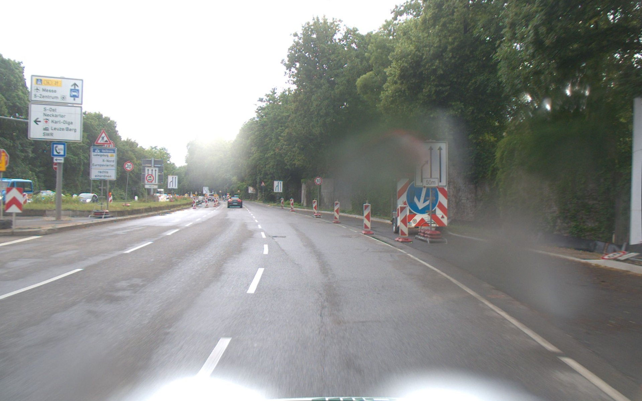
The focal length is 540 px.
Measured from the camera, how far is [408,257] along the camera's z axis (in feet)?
45.4

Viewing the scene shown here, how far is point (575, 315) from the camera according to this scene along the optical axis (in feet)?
23.2

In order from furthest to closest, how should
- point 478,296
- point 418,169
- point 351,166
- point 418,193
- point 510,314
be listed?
1. point 351,166
2. point 418,193
3. point 418,169
4. point 478,296
5. point 510,314

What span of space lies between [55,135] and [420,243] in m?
16.2

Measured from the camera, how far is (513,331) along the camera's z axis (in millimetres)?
6261

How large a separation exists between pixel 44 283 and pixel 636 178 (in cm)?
1425

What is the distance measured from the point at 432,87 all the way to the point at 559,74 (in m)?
12.3

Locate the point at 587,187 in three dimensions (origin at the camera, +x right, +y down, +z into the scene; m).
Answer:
(9.78, -0.34, 20.20)

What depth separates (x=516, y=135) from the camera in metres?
25.5

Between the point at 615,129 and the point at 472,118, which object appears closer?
the point at 615,129

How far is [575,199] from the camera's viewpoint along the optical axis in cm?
2011

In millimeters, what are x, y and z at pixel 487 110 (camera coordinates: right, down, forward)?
(8613, -4406, 28796)

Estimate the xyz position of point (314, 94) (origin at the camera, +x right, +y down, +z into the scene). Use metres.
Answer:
(-1.31, -10.65, 58.42)

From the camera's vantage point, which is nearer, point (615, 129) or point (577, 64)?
point (577, 64)

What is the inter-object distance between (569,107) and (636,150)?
407 inches

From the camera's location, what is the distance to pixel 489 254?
1476cm

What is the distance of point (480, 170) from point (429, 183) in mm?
9823

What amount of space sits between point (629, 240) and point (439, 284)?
8852mm

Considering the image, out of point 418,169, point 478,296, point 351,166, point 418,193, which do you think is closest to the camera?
point 478,296

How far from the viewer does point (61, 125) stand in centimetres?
2336

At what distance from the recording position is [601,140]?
19780 millimetres

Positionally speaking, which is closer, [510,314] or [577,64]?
[510,314]

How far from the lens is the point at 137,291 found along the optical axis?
8378 millimetres
